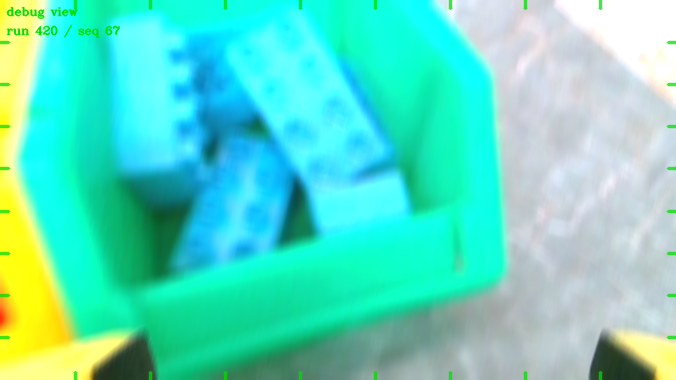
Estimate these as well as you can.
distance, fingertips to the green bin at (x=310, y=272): 4 centimetres
